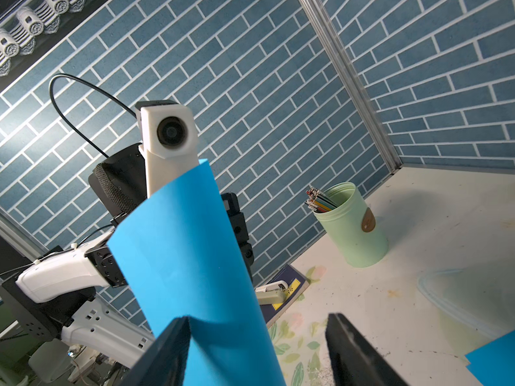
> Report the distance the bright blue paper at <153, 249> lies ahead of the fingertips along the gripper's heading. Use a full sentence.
The along-axis distance from the fingertips to the bright blue paper at <153, 249> works out to 1.0cm.
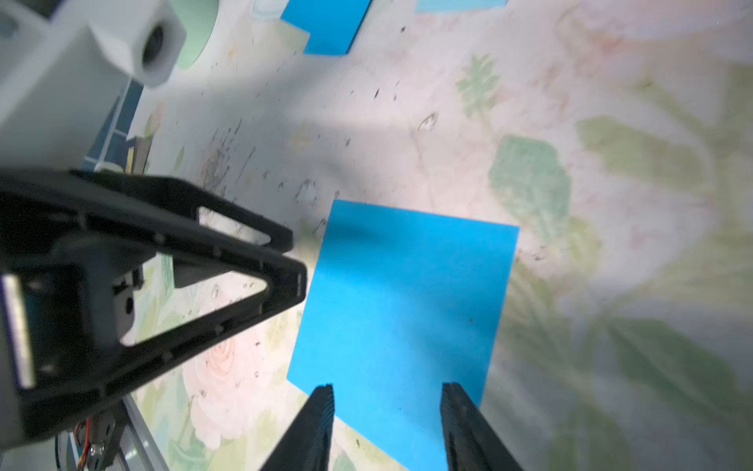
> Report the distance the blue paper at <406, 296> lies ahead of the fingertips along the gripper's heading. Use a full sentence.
The along-axis distance from the fingertips to the blue paper at <406, 296> works out to 5.5cm.
